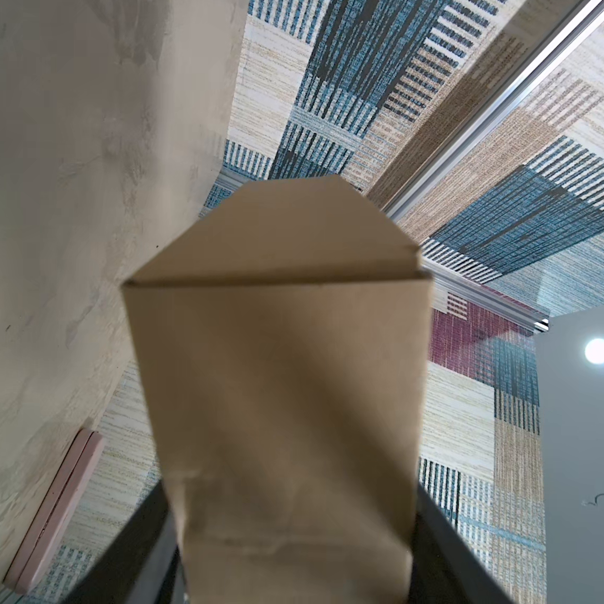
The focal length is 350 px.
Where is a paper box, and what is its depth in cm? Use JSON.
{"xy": [279, 309], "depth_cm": 5.5}
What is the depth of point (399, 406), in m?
0.061
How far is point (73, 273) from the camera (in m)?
0.277
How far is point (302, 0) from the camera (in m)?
0.501
